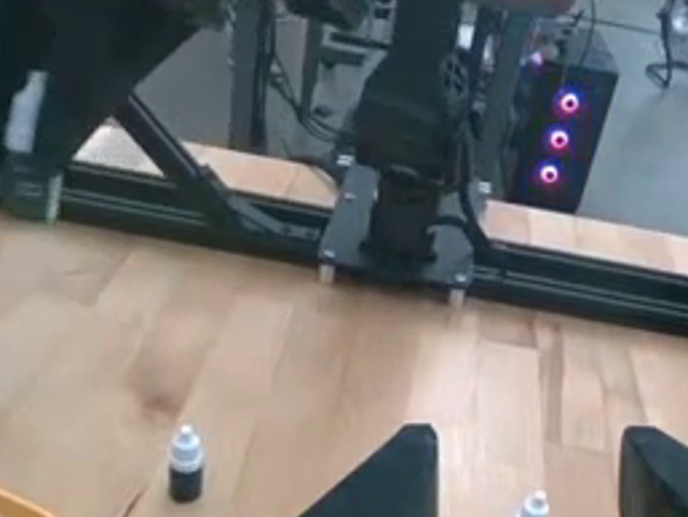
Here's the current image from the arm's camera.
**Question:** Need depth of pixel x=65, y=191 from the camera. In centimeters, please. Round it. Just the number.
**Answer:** 76

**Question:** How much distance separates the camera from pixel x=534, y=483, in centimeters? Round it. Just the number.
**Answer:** 54

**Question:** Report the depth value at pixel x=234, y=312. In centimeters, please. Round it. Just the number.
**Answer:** 67

